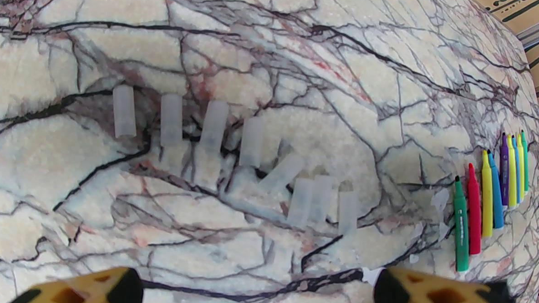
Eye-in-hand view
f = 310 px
Which side should I shove the yellow pen located at (487, 176) from, left or right, so it slides out of the frame across the more distant side edge?
(A) right
(B) left
A
Taking the blue pen located at (497, 208) as zero, is the gripper's sideways error toward the camera's right or left?
(A) right
(B) left
B
To centre the yellow pen located at (487, 176) in a zoomed-in view, which direction should the view window pan, right or left?
(A) left
(B) right
B
